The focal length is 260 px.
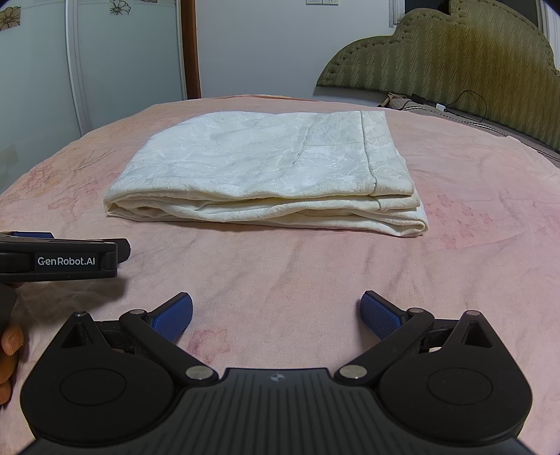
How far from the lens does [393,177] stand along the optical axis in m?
0.209

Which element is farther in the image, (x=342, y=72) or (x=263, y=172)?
(x=342, y=72)

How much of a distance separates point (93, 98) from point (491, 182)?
1.251 metres

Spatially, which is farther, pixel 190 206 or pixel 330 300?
pixel 190 206

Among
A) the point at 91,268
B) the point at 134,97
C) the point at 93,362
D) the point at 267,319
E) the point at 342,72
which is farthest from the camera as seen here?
the point at 342,72

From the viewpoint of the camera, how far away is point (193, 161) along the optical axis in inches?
10.27

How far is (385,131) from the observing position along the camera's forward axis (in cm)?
28.4

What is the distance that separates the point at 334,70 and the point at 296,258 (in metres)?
1.320

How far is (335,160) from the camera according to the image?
10.35 inches

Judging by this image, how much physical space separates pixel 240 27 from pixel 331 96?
0.668 meters

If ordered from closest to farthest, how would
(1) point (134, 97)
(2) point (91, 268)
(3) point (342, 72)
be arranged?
(2) point (91, 268)
(1) point (134, 97)
(3) point (342, 72)

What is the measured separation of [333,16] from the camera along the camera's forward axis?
974mm

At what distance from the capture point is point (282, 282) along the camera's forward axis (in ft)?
0.589

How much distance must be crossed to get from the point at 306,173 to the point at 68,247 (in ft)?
0.657

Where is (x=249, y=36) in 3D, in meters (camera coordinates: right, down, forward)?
(-0.172, -1.128, 1.136)

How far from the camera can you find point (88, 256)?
0.116 m

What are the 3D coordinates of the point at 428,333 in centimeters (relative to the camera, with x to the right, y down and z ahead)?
(5.5, 3.5, 8.0)

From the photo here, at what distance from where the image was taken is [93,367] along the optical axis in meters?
0.049

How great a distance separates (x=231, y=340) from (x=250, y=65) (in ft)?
5.003

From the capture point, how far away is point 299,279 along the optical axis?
182 millimetres

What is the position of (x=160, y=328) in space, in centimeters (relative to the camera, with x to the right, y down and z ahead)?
(-5.1, 3.8, 9.9)

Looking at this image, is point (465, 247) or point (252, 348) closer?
point (252, 348)

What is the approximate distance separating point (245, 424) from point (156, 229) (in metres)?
0.219
